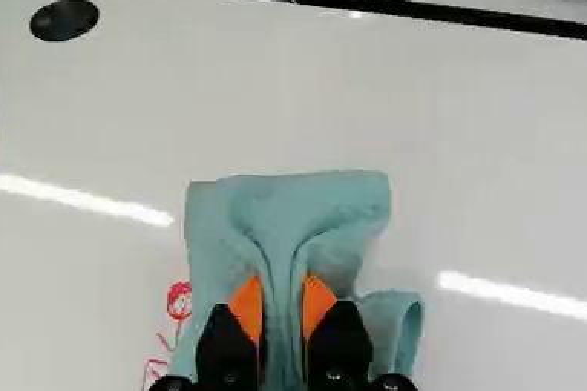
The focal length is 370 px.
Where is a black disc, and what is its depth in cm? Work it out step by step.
Location: (66, 19)
Opposite edges: (31, 19), (97, 19)
Apparent span = 97 - 31 = 66 px
Real span ≈ 9.0 cm
Depth = focal length · real span / apparent span = 370 · 9.0 / 66 = 50.5 cm
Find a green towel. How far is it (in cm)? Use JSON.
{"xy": [276, 229], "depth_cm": 17.0}
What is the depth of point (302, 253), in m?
0.167
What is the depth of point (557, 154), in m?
0.377
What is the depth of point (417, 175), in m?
0.365
